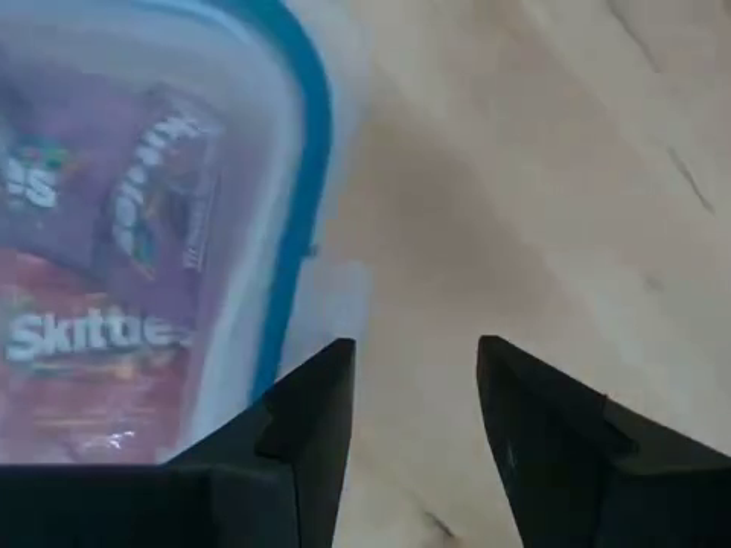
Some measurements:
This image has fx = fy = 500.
1. Ranking point 166,431 and point 628,191 by distance from the camera, which comes out farther?
A. point 166,431 B. point 628,191
A. point 166,431
2. Looking at this photo, is point 451,436 farther from the camera than point 588,454?
A. Yes B. No
A. Yes
3. Please compute the straight-line distance between point 373,37 and point 628,191.
A. 16.2 inches B. 3.8 inches C. 7.8 inches
B. 3.8 inches
4. Tell me the distance from the viewpoint to point 169,335.
A. 15.2 inches B. 7.3 inches
B. 7.3 inches
5. What depth would a depth sensor at the camera report for point 387,274?
A. 6.7 inches B. 13.7 inches
A. 6.7 inches
6. need distance point 166,431 to point 588,454
A. 4.4 inches B. 6.7 inches C. 2.9 inches
B. 6.7 inches
7. Report the depth value at point 373,37.
A. 6.3 inches B. 10.9 inches
A. 6.3 inches
